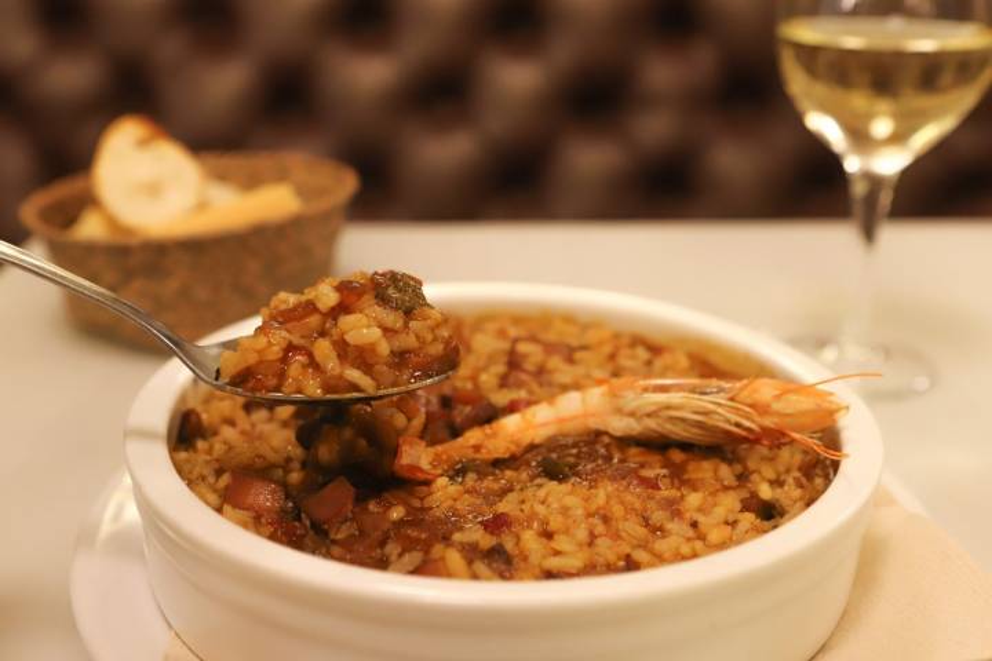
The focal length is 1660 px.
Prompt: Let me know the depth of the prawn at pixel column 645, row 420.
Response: The camera is 0.460 metres from the prawn at pixel column 645, row 420.

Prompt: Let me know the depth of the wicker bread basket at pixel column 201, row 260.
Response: The camera is 0.583 metres from the wicker bread basket at pixel column 201, row 260.

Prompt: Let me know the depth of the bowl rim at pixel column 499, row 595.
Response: The camera is 0.377 metres from the bowl rim at pixel column 499, row 595.

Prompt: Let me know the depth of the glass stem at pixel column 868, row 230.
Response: The camera is 0.616 metres from the glass stem at pixel column 868, row 230.

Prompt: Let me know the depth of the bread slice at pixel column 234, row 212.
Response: The camera is 0.605 metres from the bread slice at pixel column 234, row 212.

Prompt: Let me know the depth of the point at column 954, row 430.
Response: The camera is 0.554 metres from the point at column 954, row 430.

